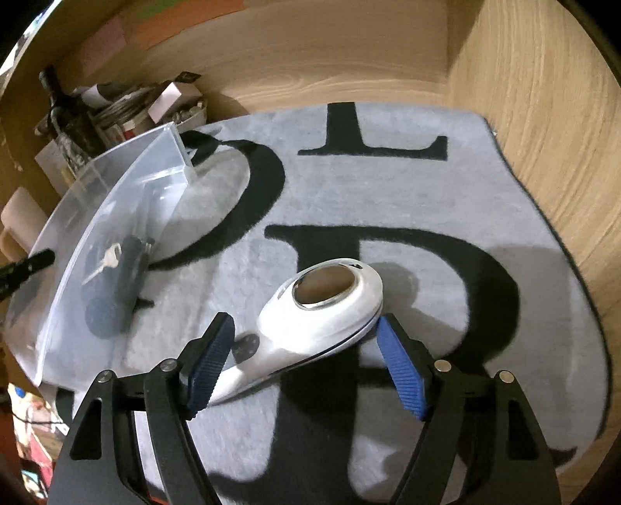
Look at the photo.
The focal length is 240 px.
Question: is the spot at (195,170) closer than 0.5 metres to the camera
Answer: Yes.

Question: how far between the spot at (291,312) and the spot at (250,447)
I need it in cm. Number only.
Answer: 8.0

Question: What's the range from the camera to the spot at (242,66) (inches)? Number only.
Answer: 11.7

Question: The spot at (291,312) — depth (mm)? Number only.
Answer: 104

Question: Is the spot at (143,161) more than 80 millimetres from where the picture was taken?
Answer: Yes.

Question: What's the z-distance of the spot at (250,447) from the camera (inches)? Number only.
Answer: 3.7

